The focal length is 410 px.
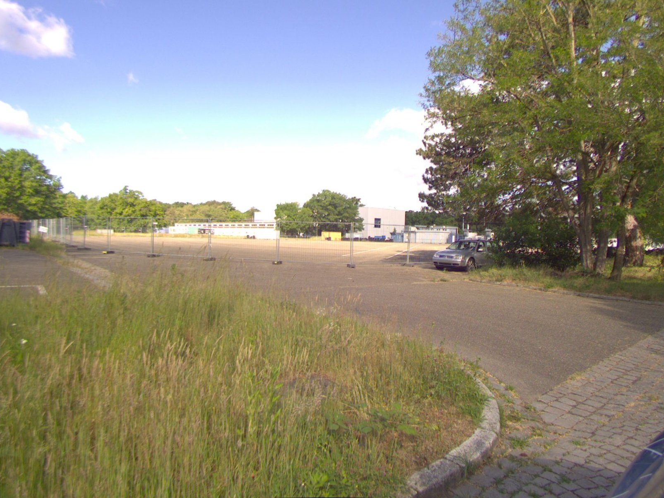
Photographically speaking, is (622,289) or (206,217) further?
(206,217)

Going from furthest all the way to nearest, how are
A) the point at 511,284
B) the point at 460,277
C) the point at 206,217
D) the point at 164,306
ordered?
the point at 206,217 → the point at 460,277 → the point at 511,284 → the point at 164,306

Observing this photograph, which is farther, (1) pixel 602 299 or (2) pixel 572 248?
(2) pixel 572 248

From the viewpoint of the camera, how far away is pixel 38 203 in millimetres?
78096

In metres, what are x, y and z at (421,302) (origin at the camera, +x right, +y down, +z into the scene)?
(2.00, 1.15, 9.30)

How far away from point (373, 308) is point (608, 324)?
4.24 metres

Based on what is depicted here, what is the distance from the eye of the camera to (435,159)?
22765 millimetres

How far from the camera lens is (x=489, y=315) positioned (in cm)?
796

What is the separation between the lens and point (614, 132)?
436 inches

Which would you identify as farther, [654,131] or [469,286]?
[469,286]

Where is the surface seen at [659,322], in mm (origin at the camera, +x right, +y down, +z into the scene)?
(6380, 1378, 8137)

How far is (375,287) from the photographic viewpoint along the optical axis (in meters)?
11.6

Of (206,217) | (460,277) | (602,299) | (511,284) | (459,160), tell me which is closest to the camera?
(602,299)

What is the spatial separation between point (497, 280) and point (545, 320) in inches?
265

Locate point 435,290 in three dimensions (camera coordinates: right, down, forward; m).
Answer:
(2.85, 1.10, 11.37)

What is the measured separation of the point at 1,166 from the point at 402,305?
7529 centimetres

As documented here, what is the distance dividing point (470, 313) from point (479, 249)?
1141cm

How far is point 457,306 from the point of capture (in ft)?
28.9

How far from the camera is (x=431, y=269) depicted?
733 inches

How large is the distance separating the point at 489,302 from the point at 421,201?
14387 millimetres

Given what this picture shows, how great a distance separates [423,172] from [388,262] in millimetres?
6998

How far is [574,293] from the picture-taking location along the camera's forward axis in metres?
12.3

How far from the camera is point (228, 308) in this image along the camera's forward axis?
6.06 meters
